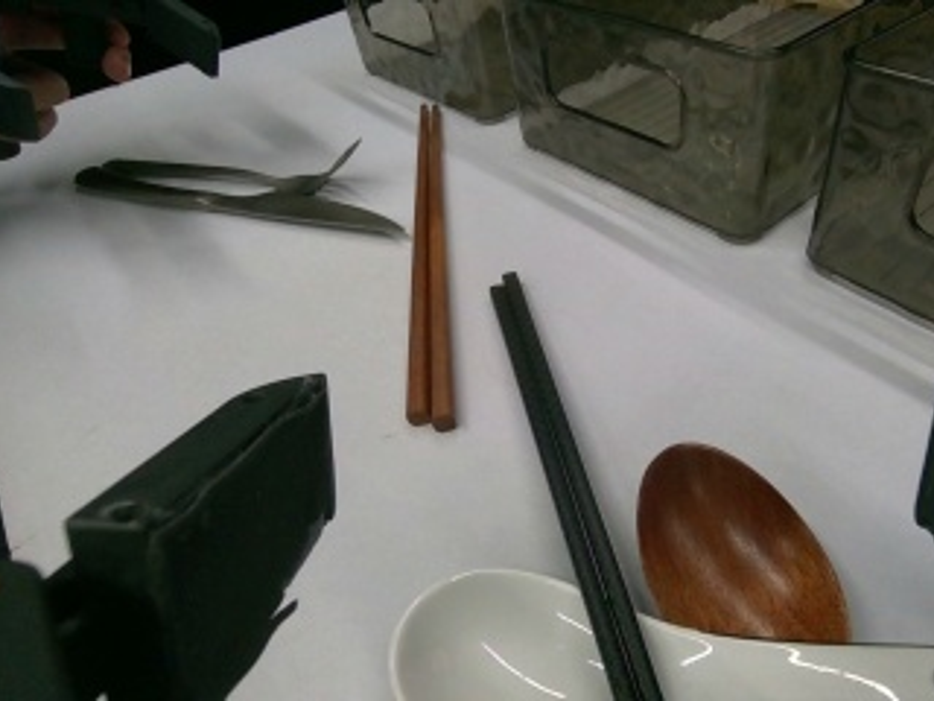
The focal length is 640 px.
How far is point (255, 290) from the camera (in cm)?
27.7
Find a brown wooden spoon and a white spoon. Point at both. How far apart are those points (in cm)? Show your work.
Brown wooden spoon: pixel (742, 582), depth ≈ 14.8 cm
White spoon: pixel (494, 641), depth ≈ 14.3 cm
Gap in the image plane ≈ 5.9 cm
Depth gap = 14.8 − 14.3 = 0.5 cm
Total distance = √(gap in the image plane² + depth gap²) = √(5.9² + 0.5²) = 5.9 cm
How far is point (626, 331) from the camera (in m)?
0.229
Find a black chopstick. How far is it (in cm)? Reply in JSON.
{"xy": [605, 594], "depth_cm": 14.8}
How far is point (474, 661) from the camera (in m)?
0.140
